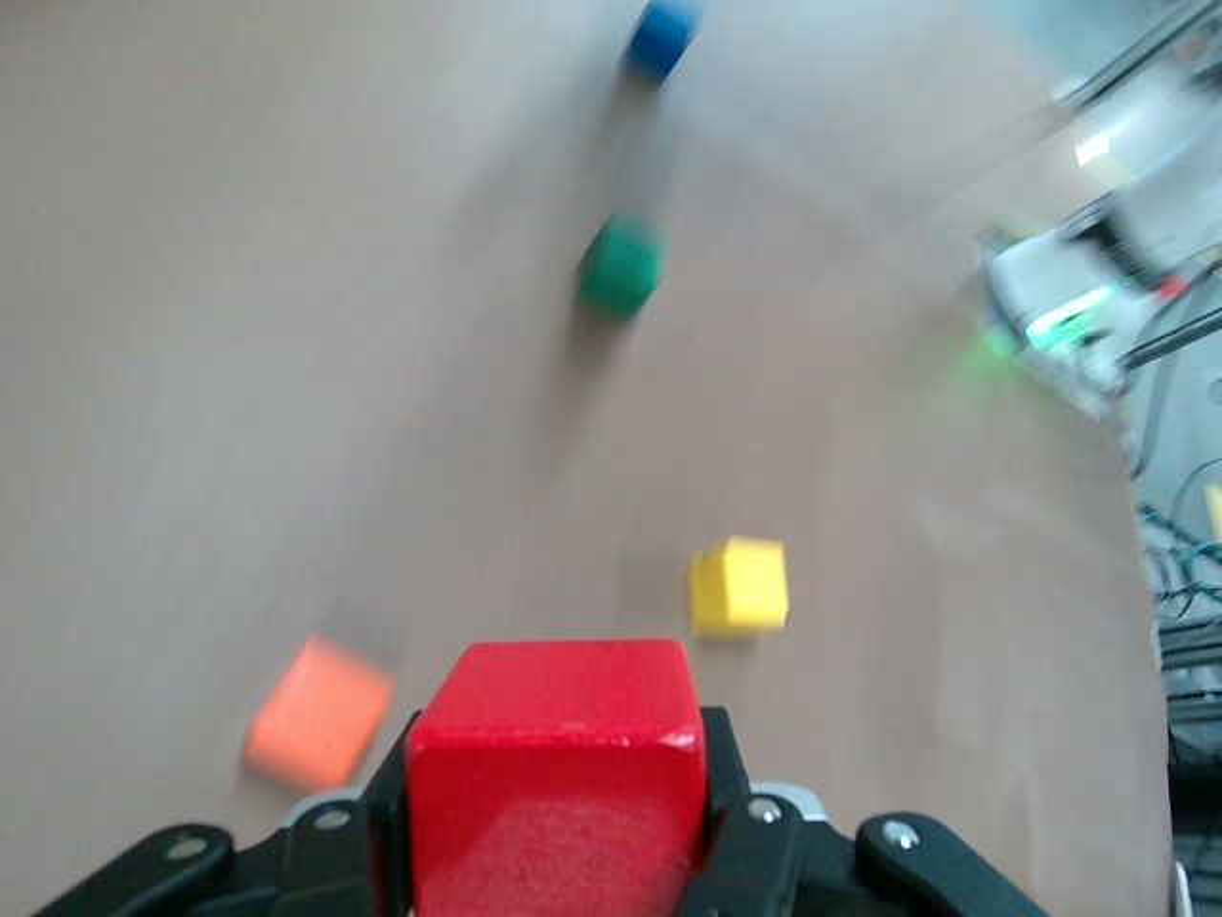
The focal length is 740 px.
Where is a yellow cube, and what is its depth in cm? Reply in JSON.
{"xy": [739, 591], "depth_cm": 50.2}
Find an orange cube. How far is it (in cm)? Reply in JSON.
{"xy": [312, 734], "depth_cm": 35.6}
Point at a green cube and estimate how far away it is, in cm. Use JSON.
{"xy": [621, 266], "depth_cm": 58.0}
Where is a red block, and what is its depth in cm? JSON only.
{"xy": [558, 753], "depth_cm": 11.3}
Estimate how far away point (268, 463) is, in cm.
44.1
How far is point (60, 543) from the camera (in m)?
0.377
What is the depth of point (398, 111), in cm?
59.4
